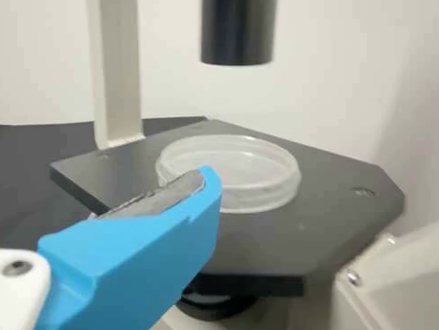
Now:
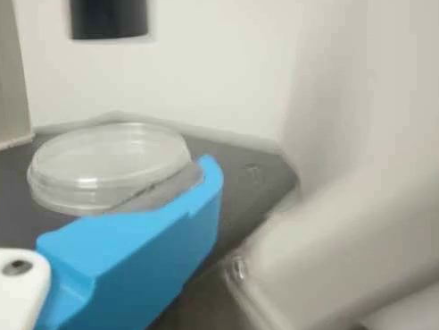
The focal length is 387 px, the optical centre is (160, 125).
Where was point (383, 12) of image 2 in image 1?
out of view
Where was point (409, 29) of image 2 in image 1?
out of view
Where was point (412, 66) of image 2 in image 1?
out of view
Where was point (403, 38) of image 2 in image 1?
out of view
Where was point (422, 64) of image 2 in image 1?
out of view
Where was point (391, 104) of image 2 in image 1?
out of view
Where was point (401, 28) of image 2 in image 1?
out of view
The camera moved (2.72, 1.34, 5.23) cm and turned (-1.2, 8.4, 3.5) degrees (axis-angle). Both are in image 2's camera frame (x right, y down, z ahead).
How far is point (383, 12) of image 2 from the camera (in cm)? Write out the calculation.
Match in image 1: out of view, so can't triangulate
Estimated depth ≈ 38.1 cm
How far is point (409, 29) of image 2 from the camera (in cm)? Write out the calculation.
Match in image 1: out of view, so can't triangulate
Estimated depth ≈ 37.0 cm
